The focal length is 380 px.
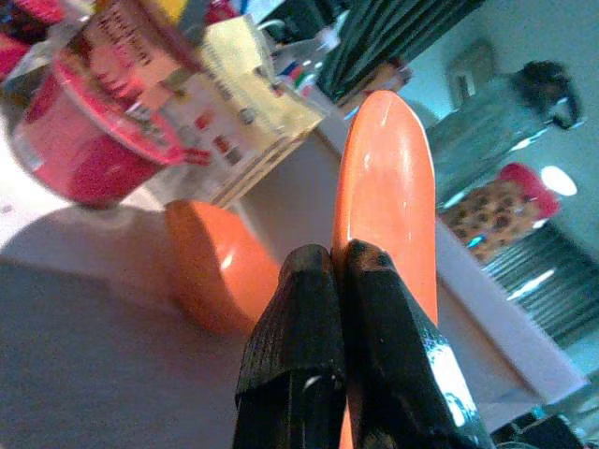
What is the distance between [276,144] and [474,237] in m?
0.308

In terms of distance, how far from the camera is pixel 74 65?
1.044ft

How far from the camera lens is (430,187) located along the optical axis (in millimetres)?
223

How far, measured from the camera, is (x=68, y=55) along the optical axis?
32.5 cm

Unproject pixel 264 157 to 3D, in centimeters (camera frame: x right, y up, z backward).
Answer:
(-4.4, 7.3, -43.5)

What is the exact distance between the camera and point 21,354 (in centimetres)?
20.9

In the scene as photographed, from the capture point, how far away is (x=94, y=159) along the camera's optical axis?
1.039 feet

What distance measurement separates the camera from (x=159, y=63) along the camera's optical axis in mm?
322

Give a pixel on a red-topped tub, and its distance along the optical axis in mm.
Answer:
(80,123), 299 mm

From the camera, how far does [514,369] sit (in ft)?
1.167

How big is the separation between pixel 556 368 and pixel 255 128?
1.197 feet

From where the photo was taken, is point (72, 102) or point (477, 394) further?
point (477, 394)

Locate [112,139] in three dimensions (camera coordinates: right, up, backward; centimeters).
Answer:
(-15.5, 6.6, -31.0)

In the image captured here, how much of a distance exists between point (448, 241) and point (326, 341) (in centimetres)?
36.7

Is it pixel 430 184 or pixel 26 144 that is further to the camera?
pixel 26 144

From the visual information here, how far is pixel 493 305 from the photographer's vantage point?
0.360m

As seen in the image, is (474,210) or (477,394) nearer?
(477,394)

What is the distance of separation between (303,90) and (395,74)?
0.519ft
